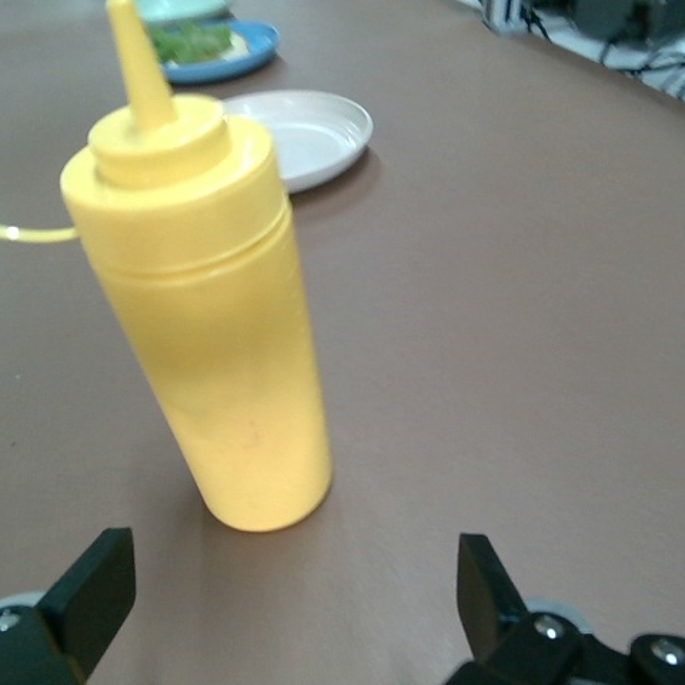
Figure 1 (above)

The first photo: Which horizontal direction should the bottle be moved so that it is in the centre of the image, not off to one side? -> right
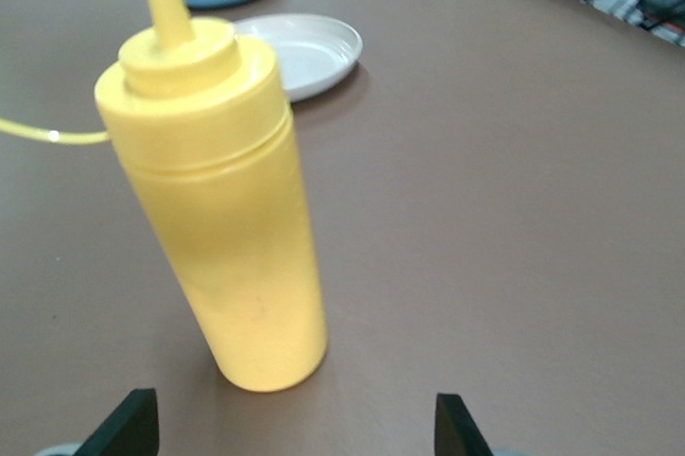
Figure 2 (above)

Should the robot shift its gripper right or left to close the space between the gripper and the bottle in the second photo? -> left
